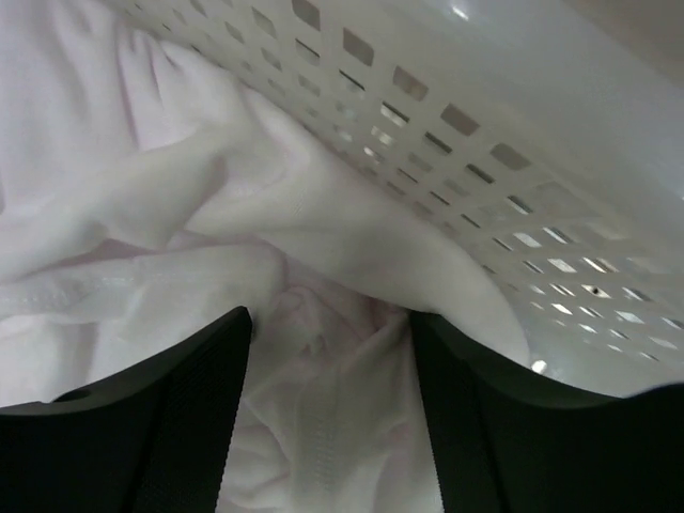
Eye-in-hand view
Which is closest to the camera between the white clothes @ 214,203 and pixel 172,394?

pixel 172,394

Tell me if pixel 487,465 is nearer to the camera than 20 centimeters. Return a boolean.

true

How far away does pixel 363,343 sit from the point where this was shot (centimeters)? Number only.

13.1

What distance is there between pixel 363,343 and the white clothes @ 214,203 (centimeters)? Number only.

6.2

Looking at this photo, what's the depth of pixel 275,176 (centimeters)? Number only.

12.0

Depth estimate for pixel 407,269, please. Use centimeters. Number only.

11.7

